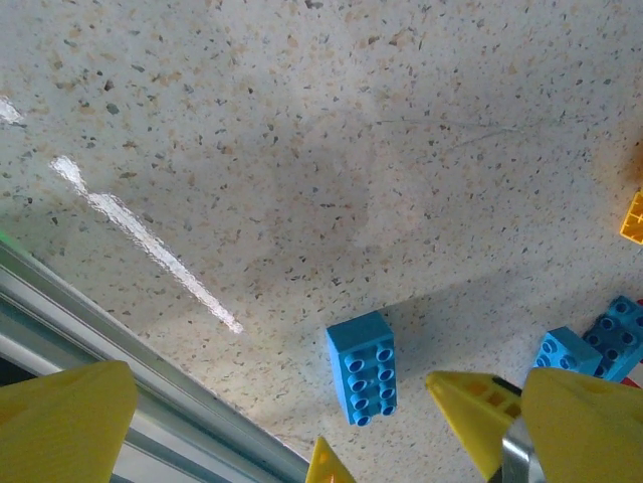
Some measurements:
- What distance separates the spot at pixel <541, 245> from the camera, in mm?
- 238 mm
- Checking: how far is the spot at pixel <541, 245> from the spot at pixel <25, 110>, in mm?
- 259 mm
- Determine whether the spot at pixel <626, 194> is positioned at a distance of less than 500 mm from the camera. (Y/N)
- Y
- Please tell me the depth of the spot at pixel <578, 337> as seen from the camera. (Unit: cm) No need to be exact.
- 28 cm
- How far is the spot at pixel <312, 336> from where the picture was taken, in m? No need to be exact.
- 0.21 m
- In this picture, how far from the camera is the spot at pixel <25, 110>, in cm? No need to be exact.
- 12 cm
